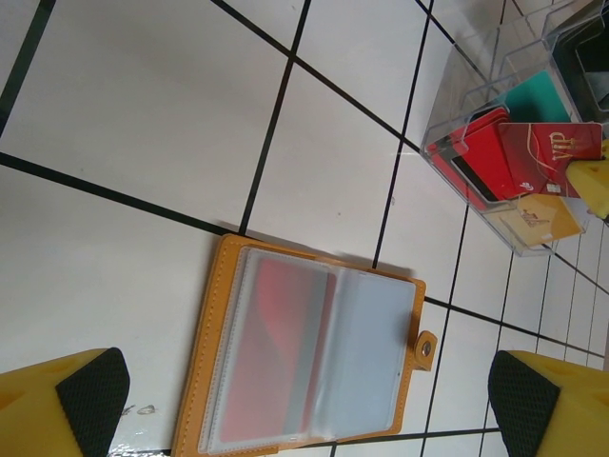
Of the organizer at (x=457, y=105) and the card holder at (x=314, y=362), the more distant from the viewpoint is the organizer.
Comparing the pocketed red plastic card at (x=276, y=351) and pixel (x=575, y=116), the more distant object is pixel (x=575, y=116).
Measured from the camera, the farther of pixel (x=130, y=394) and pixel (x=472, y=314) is pixel (x=472, y=314).
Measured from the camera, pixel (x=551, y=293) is 44.3 centimetres away.
